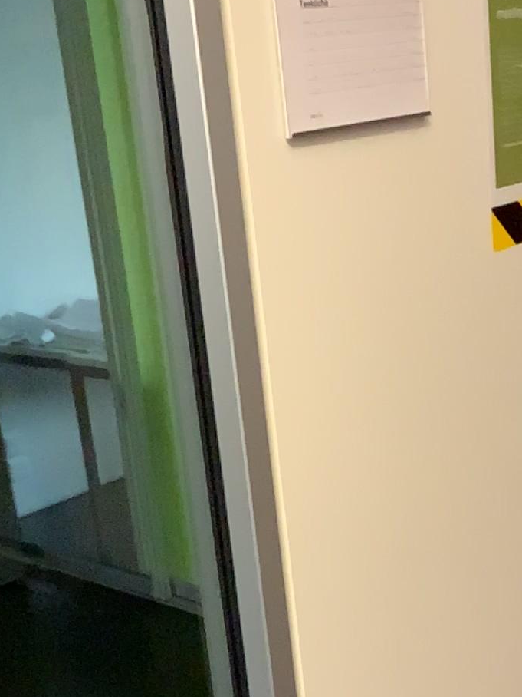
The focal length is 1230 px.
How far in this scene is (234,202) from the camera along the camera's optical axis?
1.09 meters

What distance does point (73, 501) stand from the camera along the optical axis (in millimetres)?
4414

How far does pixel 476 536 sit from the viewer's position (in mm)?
1411

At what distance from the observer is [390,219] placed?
1248mm

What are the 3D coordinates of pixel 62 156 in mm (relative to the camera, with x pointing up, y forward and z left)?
(680, 4463, 704)

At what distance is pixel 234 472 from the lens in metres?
1.14

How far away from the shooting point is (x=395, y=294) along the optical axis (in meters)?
1.26

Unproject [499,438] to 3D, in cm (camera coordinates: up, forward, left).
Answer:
(-11, 143, -28)

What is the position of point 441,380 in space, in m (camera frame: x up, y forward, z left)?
(-0.04, 1.34, -0.20)

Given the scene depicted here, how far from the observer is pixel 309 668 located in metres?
1.22

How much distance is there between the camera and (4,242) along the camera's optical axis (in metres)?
4.76

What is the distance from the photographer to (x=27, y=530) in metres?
4.33
